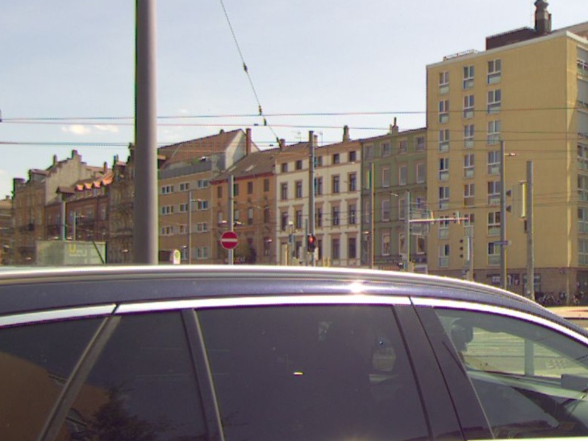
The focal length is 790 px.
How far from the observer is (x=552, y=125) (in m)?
67.4

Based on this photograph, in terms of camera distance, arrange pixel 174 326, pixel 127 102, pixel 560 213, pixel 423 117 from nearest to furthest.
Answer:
pixel 174 326, pixel 127 102, pixel 560 213, pixel 423 117

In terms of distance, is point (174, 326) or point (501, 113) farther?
point (501, 113)

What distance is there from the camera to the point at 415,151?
260 feet

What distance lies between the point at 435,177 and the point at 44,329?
76.5 m

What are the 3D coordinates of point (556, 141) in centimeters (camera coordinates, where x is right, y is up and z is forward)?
(2272, 659, 6693)

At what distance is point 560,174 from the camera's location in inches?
2617

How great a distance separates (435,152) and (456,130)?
3.28 metres

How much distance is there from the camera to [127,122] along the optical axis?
9648 millimetres

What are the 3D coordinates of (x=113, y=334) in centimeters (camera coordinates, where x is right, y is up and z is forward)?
(-45, -28, 203)

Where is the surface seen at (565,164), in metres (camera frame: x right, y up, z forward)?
(23.45, 4.70, 66.81)

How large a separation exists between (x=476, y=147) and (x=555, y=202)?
32.7 ft

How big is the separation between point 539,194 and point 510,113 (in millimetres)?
7836

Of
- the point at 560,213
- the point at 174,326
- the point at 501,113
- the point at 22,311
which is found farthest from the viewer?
the point at 501,113

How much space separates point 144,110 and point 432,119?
70.3 meters

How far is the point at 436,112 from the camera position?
78.2 metres

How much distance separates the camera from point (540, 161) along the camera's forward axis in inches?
2679

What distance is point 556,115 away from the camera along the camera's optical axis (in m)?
67.1

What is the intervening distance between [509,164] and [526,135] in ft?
9.24

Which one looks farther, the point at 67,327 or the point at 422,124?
the point at 422,124

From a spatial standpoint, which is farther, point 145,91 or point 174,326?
point 145,91

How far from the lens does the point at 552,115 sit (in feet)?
221

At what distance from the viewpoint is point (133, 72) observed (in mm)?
9649
